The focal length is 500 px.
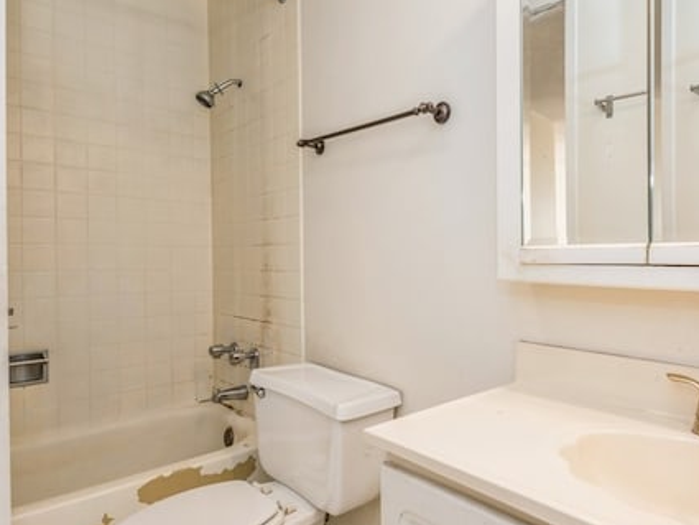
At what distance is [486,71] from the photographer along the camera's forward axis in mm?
1153

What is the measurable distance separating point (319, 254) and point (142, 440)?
1.19 metres

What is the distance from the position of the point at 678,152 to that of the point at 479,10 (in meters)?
0.60

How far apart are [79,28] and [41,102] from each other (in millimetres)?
354

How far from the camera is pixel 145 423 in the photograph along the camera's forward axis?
2.28 m

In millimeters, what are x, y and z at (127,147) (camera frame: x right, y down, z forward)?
(-960, -515, 2330)

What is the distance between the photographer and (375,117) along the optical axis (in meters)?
1.51

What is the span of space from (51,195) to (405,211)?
1553 millimetres

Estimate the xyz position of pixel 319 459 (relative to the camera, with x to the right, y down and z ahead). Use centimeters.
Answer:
(-7, 52, 139)

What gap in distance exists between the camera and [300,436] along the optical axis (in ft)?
4.80

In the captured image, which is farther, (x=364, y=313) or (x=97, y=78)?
(x=97, y=78)

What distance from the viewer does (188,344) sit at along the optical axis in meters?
2.49

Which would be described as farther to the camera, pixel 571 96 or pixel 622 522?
pixel 571 96

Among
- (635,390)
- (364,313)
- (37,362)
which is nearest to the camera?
(635,390)

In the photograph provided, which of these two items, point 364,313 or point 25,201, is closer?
point 364,313

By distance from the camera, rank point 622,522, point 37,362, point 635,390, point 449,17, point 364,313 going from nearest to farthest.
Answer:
point 622,522, point 635,390, point 449,17, point 364,313, point 37,362

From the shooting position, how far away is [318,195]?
1.77 metres

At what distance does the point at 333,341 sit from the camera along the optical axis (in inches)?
67.2

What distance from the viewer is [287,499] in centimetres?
148

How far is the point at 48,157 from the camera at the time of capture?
2.17m

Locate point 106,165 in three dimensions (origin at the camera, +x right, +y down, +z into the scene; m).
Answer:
(-1.03, -0.42, 2.29)

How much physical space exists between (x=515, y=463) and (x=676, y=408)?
36 cm

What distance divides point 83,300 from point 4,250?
33.9 inches
